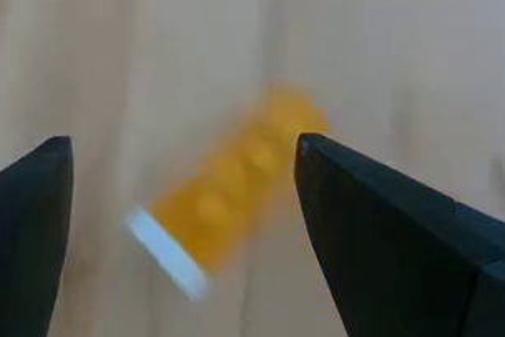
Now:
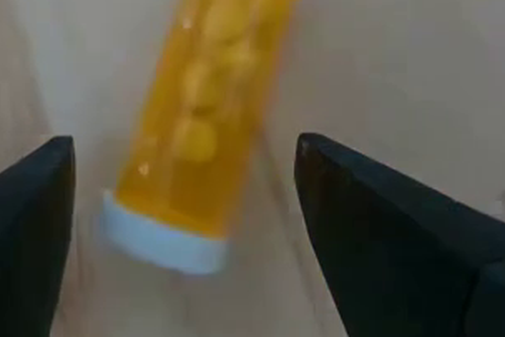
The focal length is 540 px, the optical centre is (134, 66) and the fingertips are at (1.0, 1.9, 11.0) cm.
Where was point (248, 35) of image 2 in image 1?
[275, 158]
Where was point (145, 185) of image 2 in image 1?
[172, 214]
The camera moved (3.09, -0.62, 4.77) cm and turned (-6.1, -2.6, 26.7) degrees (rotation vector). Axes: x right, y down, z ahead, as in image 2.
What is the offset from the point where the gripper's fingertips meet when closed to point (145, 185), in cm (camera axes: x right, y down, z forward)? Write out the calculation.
In image 1: (172, 214)
Lens distortion: small
Corrected for the turn = (172, 214) rotated by (6.1, 2.6, -26.7) degrees = (244, 119)
Shift in x = 244 - 145 = 99 px
Pixels from centre = 244 - 134 = 110 px
Depth = (focal length × move right - pixels from centre × move ahead) / shift = (540 × 3.09 - 110 × 4.77) / 99 = (1668.6 - 524.7) / 99 = 1143.9 / 99 = 11.6 cm
Right of the camera = (x - centre x) × depth / focal length = (145 - 134) × 11.6 / 540 = 0.2 cm
Down from the camera = (y - centre y) × depth / focal length = (185 - 66) × 11.6 / 540 = 2.6 cm
Offset = (right, down, depth) - fingertips = (0.2, 2.6, 11.6) - (1.0, 1.9, 11.0) = (-0.8, 0.7, 0.6) cm
Would the fingertips close on that exact spot? yes
